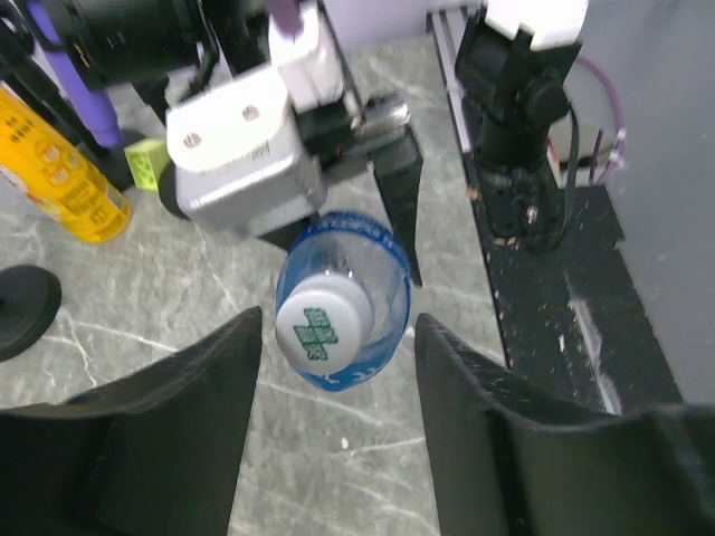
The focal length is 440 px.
1. If you walked around to the far side and faced the camera, would the yellow bottle at 40,162 be on your left or right relative to the white cap at 326,317?
right
2. Which side of the yellow bottle at 40,162 is its far side from the gripper, left or right, as the camera sees it?
left
3. Would a stick that only spans the distance from the camera to the white cap at 326,317 be long enough to touch the yellow bottle at 40,162 from the camera?
no
4. If a second camera were placed far out along the first camera's view direction, facing back at it, which object would it see as more distant, the white cap at 326,317 or the yellow bottle at 40,162?
the white cap
